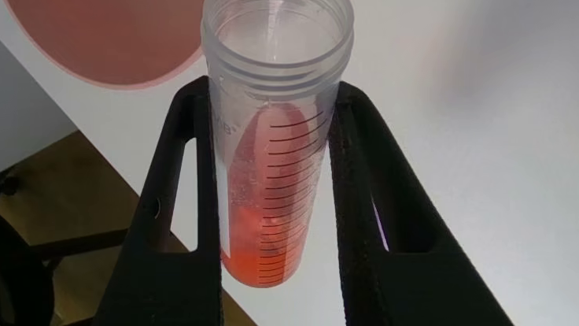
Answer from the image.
Query: Not the pixel distance, the real one: how far is pixel 144,71 from pixel 60,307 in cm? Use a full sentence.
Result: Pixel 144,71 and pixel 60,307 sit about 193.5 centimeters from each other.
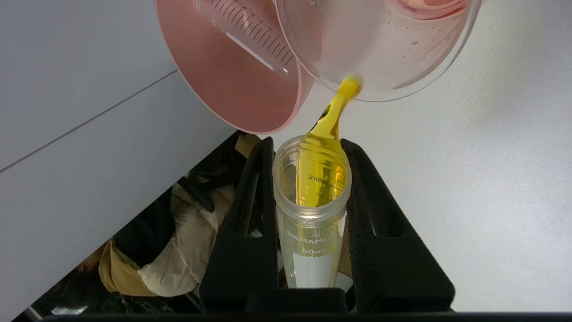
Query: Not the pixel distance, the real one: how far is pixel 439,14 from pixel 459,299 in cm? Use a full sentence.
Result: Pixel 439,14 and pixel 459,299 sit about 34.1 centimeters from each other.
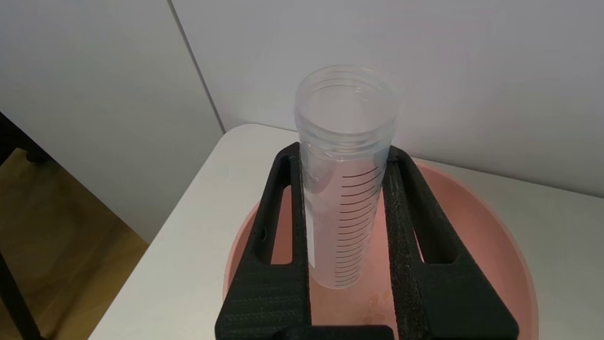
Query: Not the pixel distance, the real one: how far is pixel 234,79 from the pink bowl at 474,230 in cm? Use a full sentence.
Result: Pixel 234,79 and the pink bowl at 474,230 sit about 22.2 centimeters from each other.
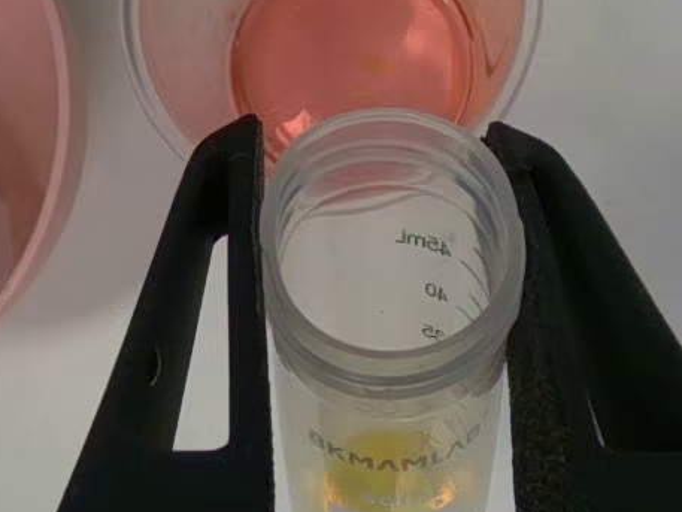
Query: Not the pixel distance, the real one: how far is pixel 52,388 from pixel 2,400 in cm? Use a full sentence.
Result: Pixel 52,388 and pixel 2,400 sit about 1.7 centimeters from each other.
